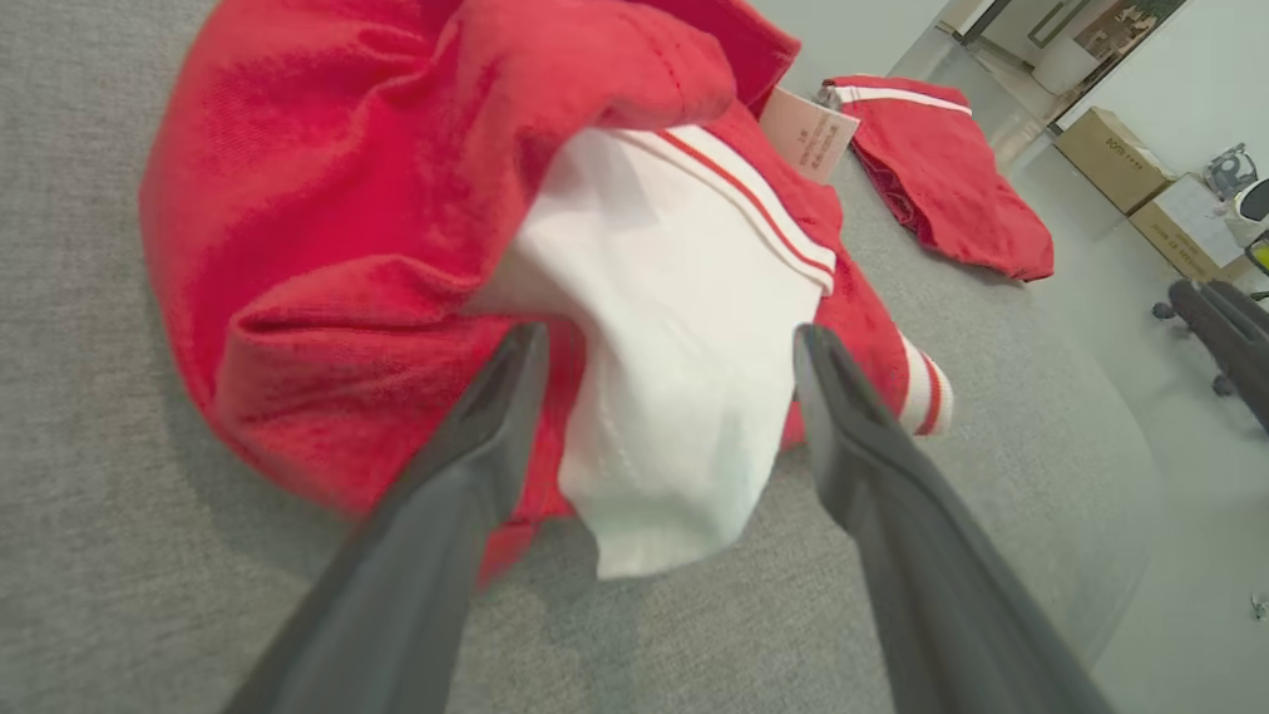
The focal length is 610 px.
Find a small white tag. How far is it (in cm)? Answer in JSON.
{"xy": [809, 132], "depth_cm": 20.9}
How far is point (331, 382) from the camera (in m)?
0.09
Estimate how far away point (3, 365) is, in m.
0.10
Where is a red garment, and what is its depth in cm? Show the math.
Position in the image: (921, 144)
Opposite edges: (880, 77), (1000, 271)
Size in the image = √((1000 − 880)² + (271 − 77)²) = 228 px
Real size ≈ 16.1 cm
Depth = focal length × real size ÷ size in the image = 610 × 16.1 ÷ 228 = 43.1 cm
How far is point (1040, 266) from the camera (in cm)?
40.6
